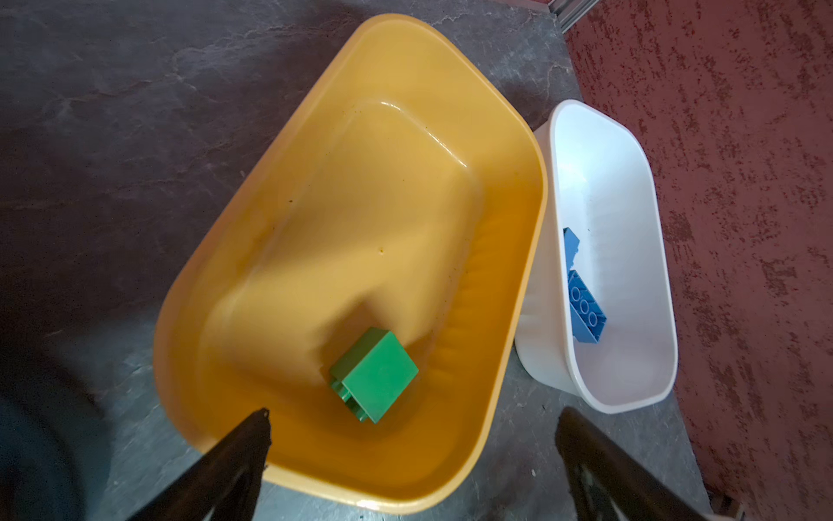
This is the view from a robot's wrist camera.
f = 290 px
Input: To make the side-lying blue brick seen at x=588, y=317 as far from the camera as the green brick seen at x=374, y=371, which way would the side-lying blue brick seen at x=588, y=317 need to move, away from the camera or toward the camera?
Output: toward the camera
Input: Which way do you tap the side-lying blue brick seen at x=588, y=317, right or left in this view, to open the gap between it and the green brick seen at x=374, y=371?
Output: right
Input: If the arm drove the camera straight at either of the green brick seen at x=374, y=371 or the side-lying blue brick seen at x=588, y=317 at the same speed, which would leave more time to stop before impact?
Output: the side-lying blue brick
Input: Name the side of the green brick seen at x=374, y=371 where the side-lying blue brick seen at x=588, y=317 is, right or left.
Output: right
